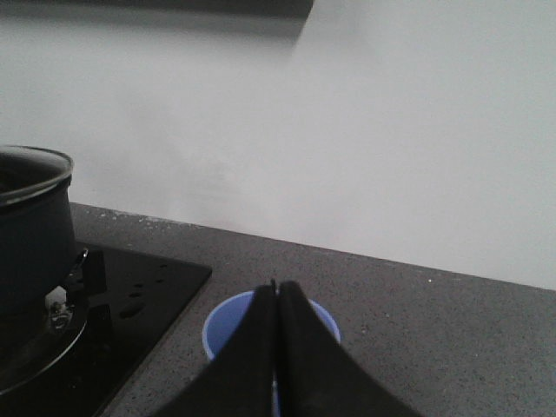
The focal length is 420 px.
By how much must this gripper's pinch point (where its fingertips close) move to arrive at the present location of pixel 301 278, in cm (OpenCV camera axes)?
(2.2, 6.0, 37.6)

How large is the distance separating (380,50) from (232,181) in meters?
0.237

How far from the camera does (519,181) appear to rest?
0.457m

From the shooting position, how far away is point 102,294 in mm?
436

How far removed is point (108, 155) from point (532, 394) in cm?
55.1

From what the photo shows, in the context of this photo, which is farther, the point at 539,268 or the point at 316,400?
the point at 539,268

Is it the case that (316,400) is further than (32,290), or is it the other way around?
(32,290)

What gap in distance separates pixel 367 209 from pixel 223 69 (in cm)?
23.8

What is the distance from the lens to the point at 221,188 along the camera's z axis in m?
0.561

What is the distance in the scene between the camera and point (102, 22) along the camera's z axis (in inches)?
20.23

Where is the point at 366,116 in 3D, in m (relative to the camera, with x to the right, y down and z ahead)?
(0.094, -0.092, 0.472)

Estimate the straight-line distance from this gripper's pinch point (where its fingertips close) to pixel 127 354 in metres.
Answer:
0.299

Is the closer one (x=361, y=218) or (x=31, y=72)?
(x=361, y=218)

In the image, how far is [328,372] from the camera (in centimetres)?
7.3

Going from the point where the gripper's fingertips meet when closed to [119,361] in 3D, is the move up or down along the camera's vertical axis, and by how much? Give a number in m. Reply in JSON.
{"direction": "down", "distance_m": 0.104}

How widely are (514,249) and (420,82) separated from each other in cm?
22.2

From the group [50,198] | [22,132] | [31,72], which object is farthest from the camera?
[22,132]

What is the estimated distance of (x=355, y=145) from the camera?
48.8 centimetres

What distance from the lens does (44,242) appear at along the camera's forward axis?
0.321 m

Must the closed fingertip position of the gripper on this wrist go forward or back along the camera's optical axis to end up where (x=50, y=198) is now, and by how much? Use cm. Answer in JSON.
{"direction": "forward", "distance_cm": 19.9}

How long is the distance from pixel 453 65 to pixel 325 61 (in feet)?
0.423

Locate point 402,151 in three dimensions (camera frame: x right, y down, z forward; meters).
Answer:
(0.136, -0.054, 0.477)

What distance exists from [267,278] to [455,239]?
8.91 inches

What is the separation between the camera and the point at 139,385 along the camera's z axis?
0.345 metres

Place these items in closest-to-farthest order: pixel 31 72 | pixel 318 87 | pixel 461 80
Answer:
pixel 461 80, pixel 318 87, pixel 31 72

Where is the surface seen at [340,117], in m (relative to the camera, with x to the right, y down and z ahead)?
(0.067, -0.092, 0.480)

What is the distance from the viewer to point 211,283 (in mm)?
476
